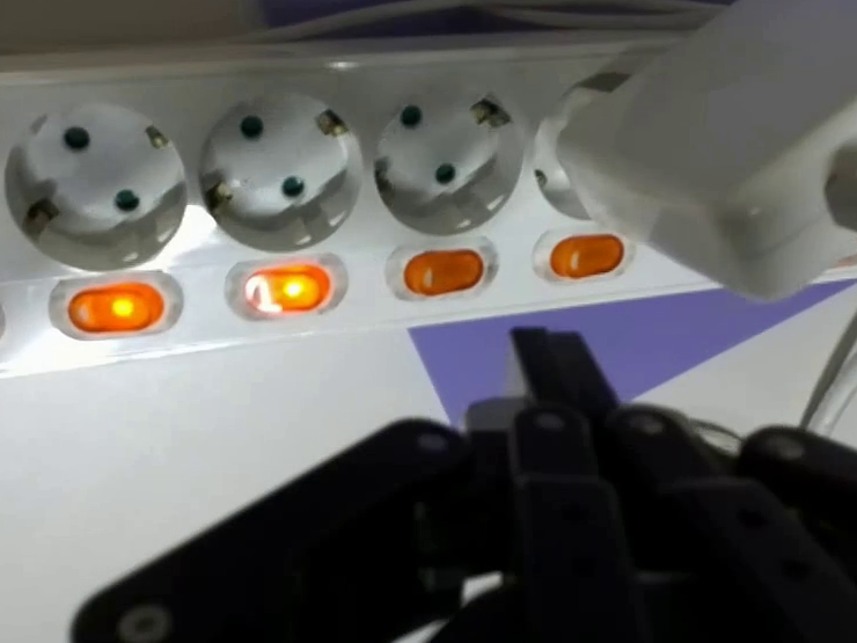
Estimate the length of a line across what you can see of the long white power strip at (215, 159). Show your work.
True size: about 7.4 cm
Endpoints: (206, 49), (231, 345)
Size in pixels = sqrt((231 - 206)^2 + (345 - 49)^2) = 297 px
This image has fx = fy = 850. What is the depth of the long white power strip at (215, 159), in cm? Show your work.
Depth = focal length * true size / size in pixels = 850 * 7.4 / 297 = 21.2 cm
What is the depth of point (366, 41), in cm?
22.4
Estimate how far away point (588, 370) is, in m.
0.149
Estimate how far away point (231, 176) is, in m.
0.218
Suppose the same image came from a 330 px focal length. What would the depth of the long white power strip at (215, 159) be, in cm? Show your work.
Depth = focal length * true size / size in pixels = 330 * 7.4 / 297 = 8.2 cm
